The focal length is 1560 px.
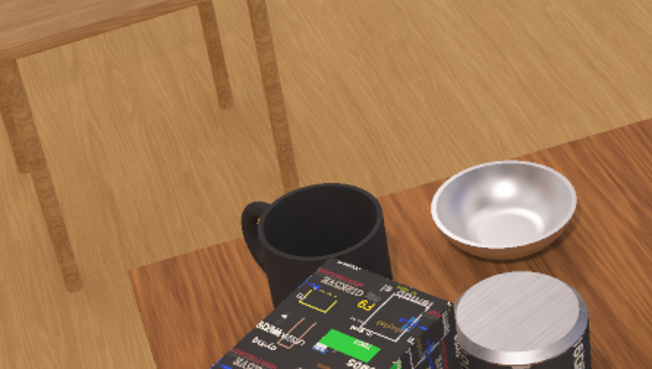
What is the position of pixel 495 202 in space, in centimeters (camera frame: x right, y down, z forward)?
(10.9, 1.2, 99.6)

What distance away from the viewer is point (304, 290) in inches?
27.37

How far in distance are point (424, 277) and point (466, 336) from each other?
232 millimetres

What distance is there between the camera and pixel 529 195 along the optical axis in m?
0.99

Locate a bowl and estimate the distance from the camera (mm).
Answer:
(504,208), 993 mm

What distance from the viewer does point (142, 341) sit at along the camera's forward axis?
2375 mm

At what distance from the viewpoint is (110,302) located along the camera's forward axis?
2.46 meters

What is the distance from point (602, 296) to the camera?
0.92 meters

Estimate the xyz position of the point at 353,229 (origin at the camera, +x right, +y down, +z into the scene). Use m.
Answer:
(0.016, 0.026, 0.922)

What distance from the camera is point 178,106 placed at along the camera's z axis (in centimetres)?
291.0

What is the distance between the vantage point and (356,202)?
907mm

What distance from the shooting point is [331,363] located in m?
0.65

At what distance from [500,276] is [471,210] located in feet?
0.78
